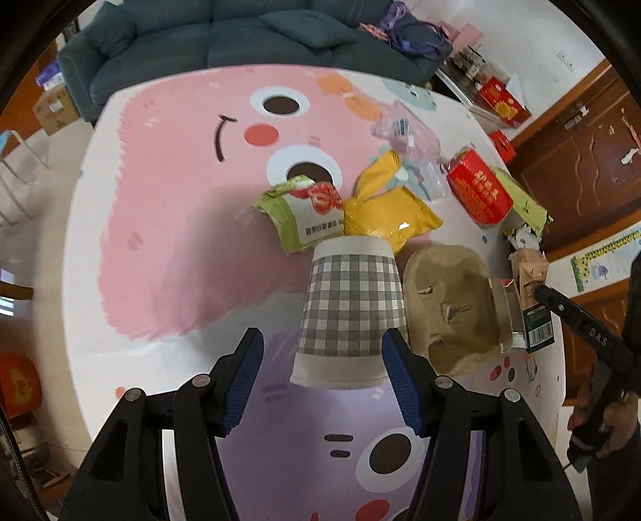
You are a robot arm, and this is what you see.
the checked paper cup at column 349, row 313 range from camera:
13 centimeters.
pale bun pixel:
Can't see any pale bun.
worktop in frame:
Yes.
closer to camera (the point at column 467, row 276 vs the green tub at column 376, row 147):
Not in view.
